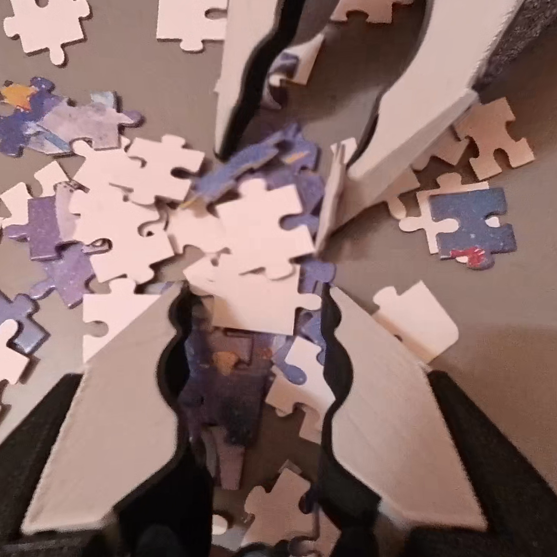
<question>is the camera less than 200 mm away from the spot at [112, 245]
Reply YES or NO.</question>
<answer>YES.</answer>
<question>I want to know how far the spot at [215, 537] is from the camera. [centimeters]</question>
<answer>~12.8 cm.</answer>
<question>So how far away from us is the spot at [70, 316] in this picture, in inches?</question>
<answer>~5.9 in.</answer>
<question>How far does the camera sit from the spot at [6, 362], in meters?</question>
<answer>~0.140 m.</answer>
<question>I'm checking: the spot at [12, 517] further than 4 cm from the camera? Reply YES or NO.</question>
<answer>YES.</answer>
